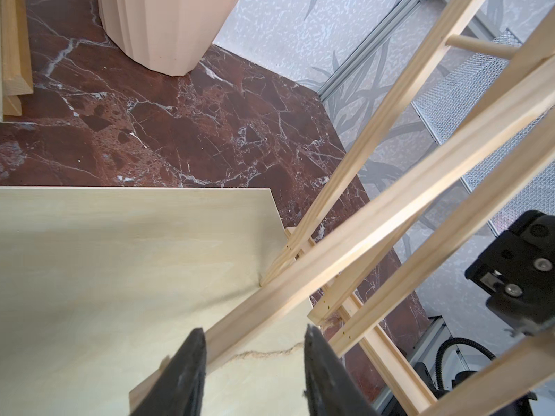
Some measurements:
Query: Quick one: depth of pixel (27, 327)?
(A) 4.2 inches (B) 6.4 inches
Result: (B) 6.4 inches
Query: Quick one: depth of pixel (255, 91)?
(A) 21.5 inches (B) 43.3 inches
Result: (A) 21.5 inches
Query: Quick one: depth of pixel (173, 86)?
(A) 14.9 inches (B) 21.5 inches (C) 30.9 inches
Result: (A) 14.9 inches
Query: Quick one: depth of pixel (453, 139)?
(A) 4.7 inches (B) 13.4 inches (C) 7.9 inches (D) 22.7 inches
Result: (A) 4.7 inches
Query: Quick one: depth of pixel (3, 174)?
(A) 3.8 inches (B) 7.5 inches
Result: (B) 7.5 inches
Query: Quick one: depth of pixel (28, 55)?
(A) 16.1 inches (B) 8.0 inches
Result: (B) 8.0 inches
